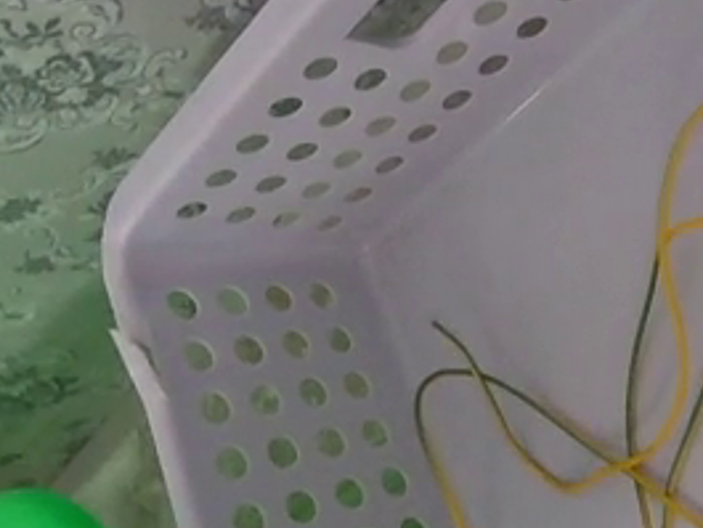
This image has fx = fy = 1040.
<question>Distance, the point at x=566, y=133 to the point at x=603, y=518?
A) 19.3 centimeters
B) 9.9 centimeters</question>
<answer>B) 9.9 centimeters</answer>
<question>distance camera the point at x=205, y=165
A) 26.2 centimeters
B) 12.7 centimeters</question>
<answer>A) 26.2 centimeters</answer>
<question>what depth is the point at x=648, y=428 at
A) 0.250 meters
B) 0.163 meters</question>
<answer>A) 0.250 meters</answer>
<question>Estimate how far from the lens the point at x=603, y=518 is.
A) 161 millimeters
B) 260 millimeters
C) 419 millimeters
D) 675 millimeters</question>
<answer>B) 260 millimeters</answer>
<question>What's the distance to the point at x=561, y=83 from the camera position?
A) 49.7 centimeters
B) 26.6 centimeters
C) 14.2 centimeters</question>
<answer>B) 26.6 centimeters</answer>
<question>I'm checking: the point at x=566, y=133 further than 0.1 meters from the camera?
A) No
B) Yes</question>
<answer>B) Yes</answer>
